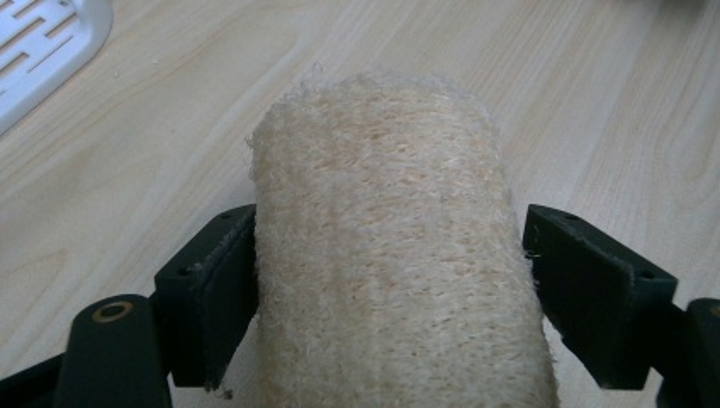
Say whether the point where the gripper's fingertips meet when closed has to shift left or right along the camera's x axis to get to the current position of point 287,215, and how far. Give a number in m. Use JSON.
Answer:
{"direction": "left", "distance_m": 0.024}

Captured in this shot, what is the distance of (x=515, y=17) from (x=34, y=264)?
0.681 ft

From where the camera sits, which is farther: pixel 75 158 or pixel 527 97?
pixel 527 97

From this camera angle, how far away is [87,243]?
11.9 cm

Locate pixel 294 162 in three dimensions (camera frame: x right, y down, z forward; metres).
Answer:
(-0.013, -0.008, 0.073)

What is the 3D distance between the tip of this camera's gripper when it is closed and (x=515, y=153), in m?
0.06

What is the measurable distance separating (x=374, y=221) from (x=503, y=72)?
0.397ft

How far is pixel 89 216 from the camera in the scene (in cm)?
12.2

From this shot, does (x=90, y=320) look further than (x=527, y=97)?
No

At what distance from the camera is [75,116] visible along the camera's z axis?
13.6 cm

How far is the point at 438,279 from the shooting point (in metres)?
0.06

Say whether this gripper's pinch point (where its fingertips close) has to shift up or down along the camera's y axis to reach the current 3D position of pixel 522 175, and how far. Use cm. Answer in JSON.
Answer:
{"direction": "up", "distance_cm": 1.8}

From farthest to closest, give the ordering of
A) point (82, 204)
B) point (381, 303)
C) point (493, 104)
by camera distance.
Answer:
point (493, 104) > point (82, 204) > point (381, 303)

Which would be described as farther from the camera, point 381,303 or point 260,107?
point 260,107

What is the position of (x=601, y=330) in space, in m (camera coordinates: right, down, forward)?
(0.046, 0.024, 0.069)

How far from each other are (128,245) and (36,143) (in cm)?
5.5

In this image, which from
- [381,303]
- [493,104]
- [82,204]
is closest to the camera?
[381,303]

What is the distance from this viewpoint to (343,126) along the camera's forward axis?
7.1 cm

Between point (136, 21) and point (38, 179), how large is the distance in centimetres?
7.5

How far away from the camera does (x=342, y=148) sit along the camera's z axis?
0.231 ft

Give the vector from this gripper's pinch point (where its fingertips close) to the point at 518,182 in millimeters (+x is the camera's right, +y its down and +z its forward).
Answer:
(49, -15, 22)

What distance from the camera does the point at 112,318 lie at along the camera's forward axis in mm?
61

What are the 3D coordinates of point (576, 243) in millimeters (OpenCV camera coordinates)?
(45, 8, 76)

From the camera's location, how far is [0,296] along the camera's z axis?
4.41 inches

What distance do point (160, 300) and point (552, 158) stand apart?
0.448 feet

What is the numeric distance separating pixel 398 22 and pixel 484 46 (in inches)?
1.53

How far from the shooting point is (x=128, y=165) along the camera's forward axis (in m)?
0.13
